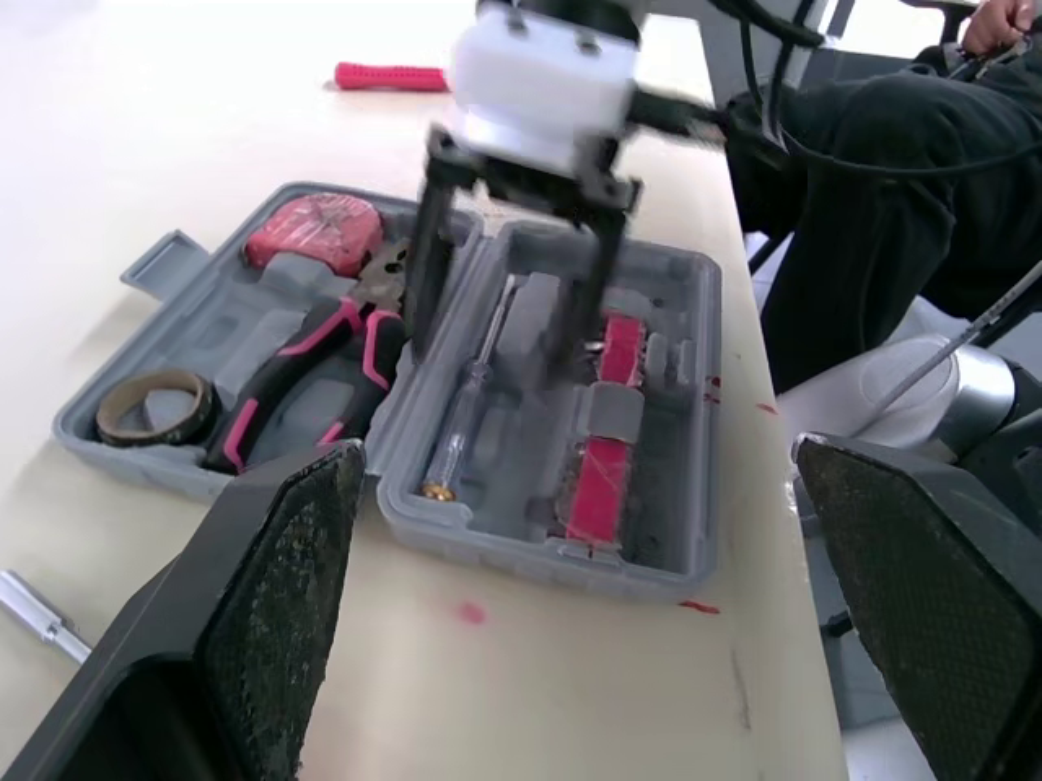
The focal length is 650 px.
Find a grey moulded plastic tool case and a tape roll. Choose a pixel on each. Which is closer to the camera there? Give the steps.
Grey moulded plastic tool case: at (225, 316), depth ≈ 29.7 cm
Tape roll: at (132, 391), depth ≈ 24.7 cm
Comparison: 24.7 < 29.7
Closer: tape roll
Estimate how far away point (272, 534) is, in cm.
6.8
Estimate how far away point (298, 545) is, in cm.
7.5
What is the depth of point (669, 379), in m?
0.27
